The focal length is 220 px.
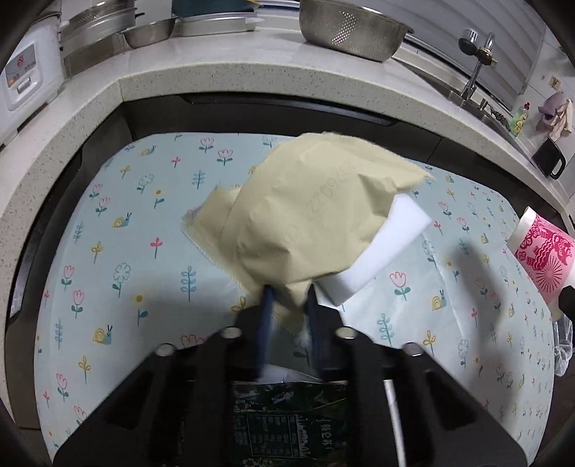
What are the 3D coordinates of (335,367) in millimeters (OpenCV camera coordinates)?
(16, 46, 64)

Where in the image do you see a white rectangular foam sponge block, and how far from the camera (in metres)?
(388, 252), 0.128 metres

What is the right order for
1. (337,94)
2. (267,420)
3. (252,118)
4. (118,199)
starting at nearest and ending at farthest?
(267,420)
(118,199)
(337,94)
(252,118)

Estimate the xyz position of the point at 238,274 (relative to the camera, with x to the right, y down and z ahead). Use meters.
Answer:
(-0.031, 0.026, 0.133)

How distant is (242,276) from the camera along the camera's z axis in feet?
0.432

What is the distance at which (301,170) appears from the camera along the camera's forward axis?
0.312ft

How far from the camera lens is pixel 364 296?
14.2 centimetres

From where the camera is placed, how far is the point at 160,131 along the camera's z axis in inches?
10.17

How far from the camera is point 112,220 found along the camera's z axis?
0.151 m

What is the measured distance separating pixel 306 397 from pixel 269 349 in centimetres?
4.5

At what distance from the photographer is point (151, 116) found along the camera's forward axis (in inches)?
9.32

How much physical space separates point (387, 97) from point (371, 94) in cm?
2.2

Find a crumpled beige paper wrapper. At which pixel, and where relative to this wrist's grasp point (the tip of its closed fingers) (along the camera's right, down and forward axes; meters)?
(306, 212), offset (0.008, -0.044, -0.033)

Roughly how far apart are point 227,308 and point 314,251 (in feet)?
0.228

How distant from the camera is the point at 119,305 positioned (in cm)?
11.6

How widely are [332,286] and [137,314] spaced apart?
0.130 m

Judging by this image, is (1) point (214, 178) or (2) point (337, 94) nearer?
(1) point (214, 178)

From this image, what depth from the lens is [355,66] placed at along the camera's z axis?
252 millimetres

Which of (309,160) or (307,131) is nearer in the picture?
(309,160)
